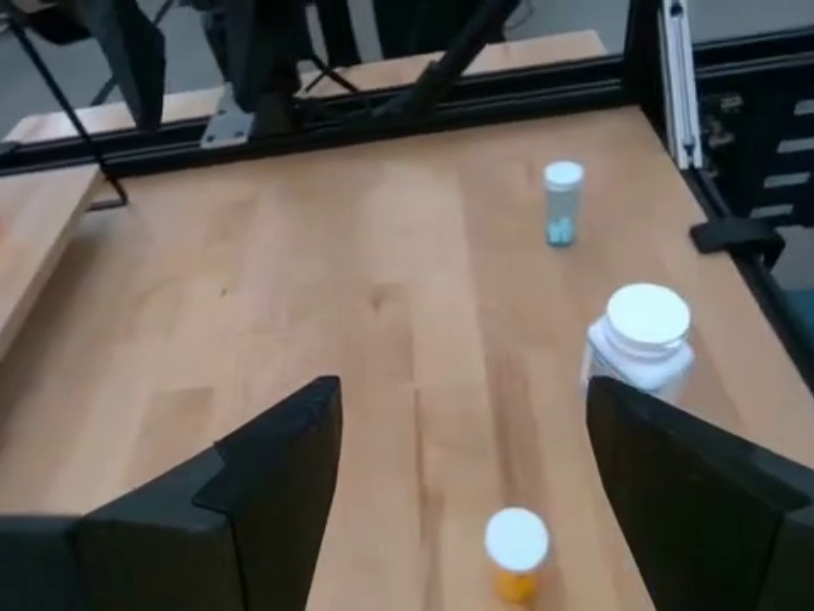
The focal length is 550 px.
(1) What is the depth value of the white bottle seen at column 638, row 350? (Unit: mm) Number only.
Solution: 265
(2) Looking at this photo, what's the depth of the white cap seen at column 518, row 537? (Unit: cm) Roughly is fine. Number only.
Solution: 23
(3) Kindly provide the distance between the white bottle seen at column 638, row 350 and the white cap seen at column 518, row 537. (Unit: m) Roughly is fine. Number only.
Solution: 0.11
